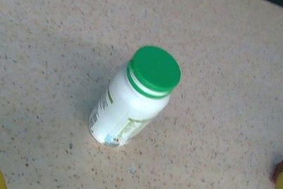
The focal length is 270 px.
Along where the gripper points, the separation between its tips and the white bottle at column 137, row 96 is 11.0cm.
